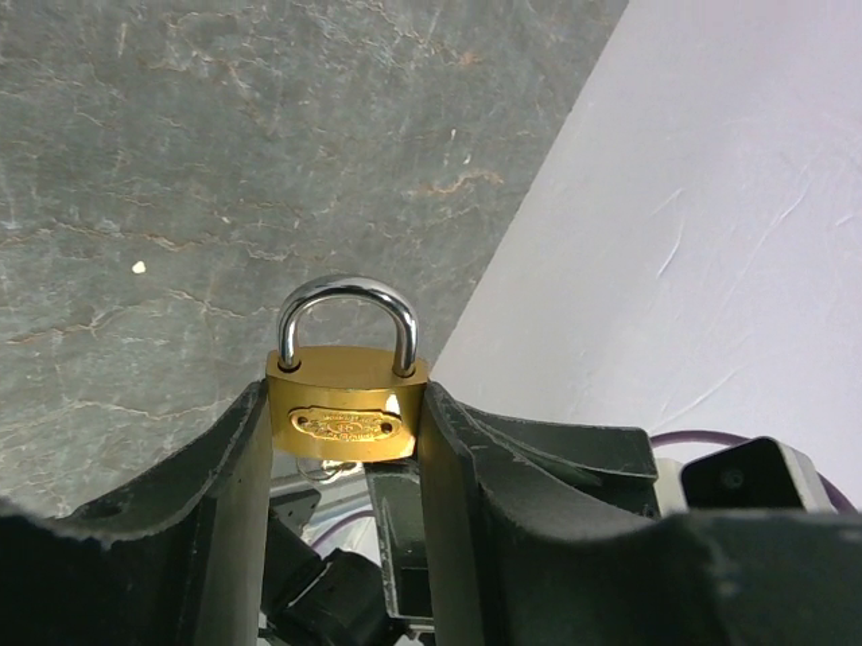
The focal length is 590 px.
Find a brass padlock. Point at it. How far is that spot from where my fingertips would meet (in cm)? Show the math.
Where the fingertips would meet: pixel (347, 397), depth ~ 14.9 cm
Brass padlock: pixel (344, 389), depth ~ 14.1 cm
Ahead = object depth - fingertip depth = 14.1 - 14.9 = -0.8 cm
Right of the fingertips ~ -0.1 cm
Down from the fingertips ~ -0.3 cm
Total distance = sqrt(ahead**2 + right**2 + down**2) = sqrt((-0.8)**2 + (-0.1)**2 + (-0.3)**2) = 0.9 cm
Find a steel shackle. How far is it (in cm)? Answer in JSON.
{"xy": [327, 288], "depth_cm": 13.6}
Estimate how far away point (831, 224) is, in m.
0.575
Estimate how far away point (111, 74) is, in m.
0.227
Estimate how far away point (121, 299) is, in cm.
28.3
